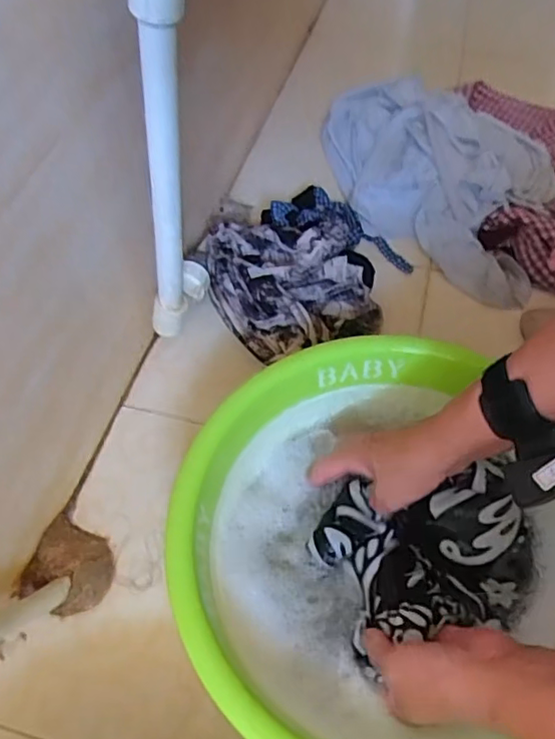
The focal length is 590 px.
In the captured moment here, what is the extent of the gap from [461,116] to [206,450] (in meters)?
0.661

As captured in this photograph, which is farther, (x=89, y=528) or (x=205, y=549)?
(x=89, y=528)

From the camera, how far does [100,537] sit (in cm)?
54.5

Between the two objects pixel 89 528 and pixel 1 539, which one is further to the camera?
pixel 89 528

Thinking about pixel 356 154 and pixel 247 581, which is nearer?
pixel 247 581

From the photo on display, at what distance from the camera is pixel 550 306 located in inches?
27.04

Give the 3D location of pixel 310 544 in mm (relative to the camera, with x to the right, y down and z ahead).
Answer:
(27, 145, 489)

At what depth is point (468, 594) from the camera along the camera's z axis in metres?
0.465

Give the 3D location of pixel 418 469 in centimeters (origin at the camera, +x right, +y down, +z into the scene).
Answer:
(10.7, 7.6, 44.9)

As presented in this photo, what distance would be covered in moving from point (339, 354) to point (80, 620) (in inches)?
12.62

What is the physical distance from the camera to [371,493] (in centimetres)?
49.3

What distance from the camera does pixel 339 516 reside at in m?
0.493

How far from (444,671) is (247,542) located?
0.184 metres

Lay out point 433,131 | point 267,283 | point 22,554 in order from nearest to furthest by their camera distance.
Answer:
1. point 22,554
2. point 267,283
3. point 433,131

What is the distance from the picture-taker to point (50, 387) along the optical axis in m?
0.500

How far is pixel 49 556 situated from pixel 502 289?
1.917 feet

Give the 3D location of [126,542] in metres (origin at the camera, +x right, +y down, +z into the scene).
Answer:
(-0.138, 0.158, 0.541)

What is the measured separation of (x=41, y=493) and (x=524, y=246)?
60.7 centimetres

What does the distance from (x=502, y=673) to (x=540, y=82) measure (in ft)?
5.985

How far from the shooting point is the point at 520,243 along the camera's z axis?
72.9 cm

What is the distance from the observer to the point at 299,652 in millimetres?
436

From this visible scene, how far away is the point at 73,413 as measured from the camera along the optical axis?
1.773ft

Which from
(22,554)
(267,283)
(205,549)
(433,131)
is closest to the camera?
(205,549)
